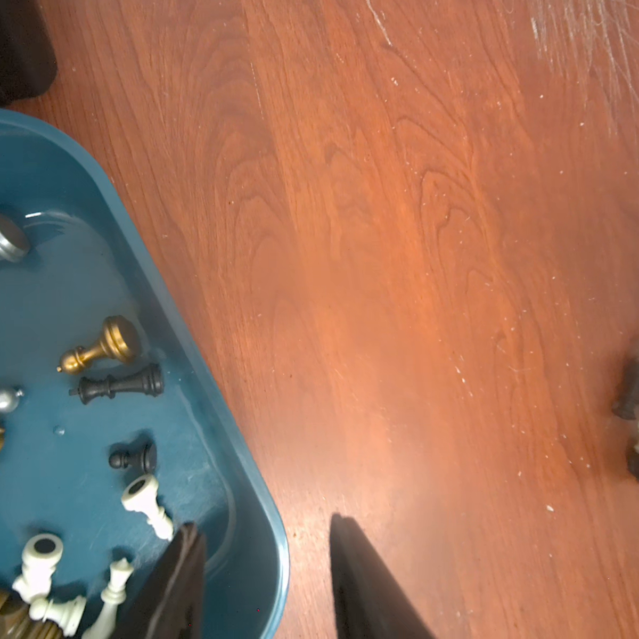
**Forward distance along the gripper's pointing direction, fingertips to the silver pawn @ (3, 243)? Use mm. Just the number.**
116

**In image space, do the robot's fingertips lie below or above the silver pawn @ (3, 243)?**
below

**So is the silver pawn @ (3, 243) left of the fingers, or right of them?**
left

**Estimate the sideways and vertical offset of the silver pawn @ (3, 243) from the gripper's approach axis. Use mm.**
left: 136, then up: 41

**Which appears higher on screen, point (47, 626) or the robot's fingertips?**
the robot's fingertips

